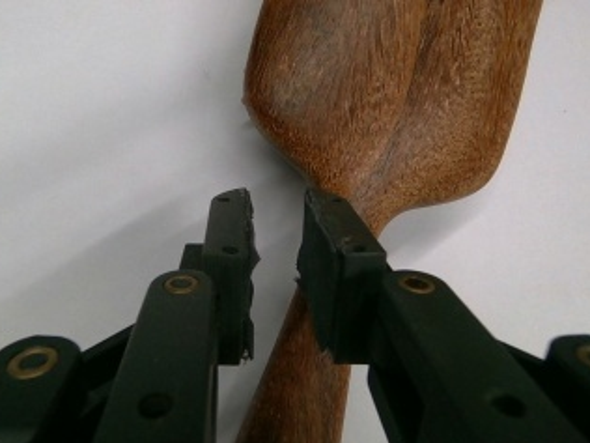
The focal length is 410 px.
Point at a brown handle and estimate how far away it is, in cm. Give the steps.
Pixel: (294, 417)
Edges: (265, 368), (345, 400)
Size in the image = √((345 - 265)² + (400 - 368)²) = 86 px
Physical size ≈ 2.3 cm
Depth = focal length · physical size / size in the image = 410 · 2.3 / 86 = 11.0 cm
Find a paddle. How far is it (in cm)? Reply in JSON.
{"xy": [383, 79], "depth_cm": 10.9}
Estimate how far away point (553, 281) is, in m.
0.151
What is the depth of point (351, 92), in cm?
11.0
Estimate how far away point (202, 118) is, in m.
0.143
